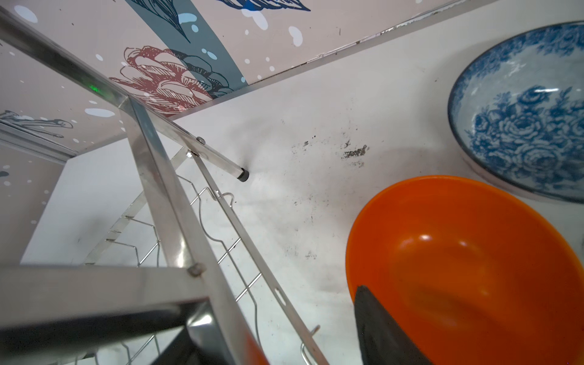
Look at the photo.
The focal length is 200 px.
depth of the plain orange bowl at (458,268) 14.7 cm
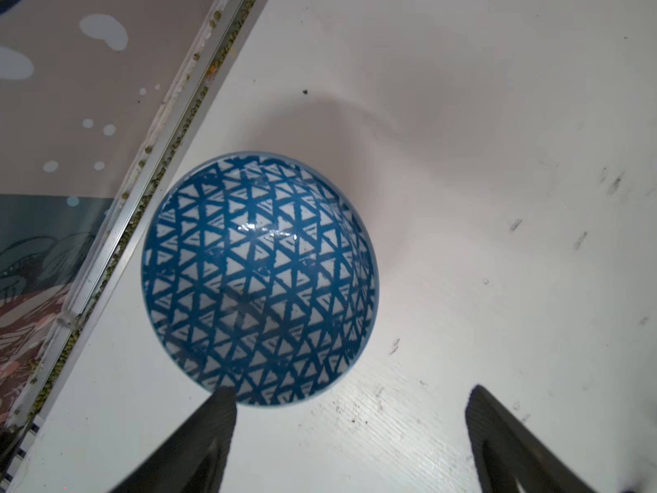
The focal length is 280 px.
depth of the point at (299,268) 18.0 cm
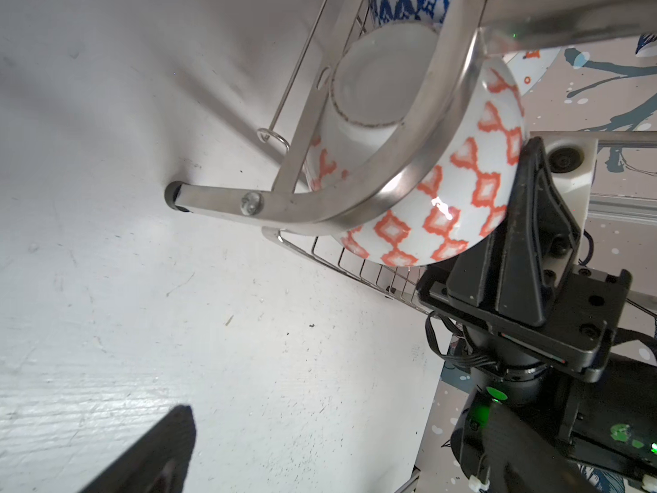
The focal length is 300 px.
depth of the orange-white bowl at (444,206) 11.9 cm
